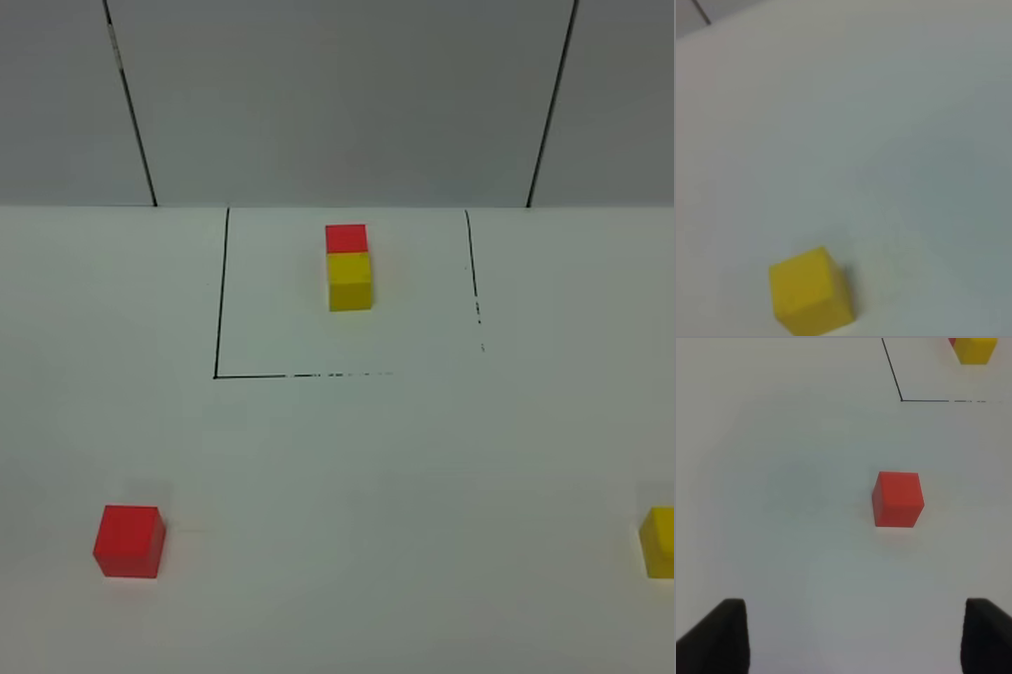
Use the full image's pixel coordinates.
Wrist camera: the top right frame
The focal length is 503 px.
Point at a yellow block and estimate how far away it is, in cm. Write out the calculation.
Location: (811, 292)
Edges: (795, 257), (824, 332)
Apparent size = sqrt((824 - 795)^2 + (332 - 257)^2) = 80 px
Actual size: about 6.1 cm
Depth = focal length * actual size / apparent size = 503 * 6.1 / 80 = 38.4 cm
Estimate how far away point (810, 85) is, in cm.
57.1
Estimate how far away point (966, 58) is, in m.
0.550
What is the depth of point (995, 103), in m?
0.503
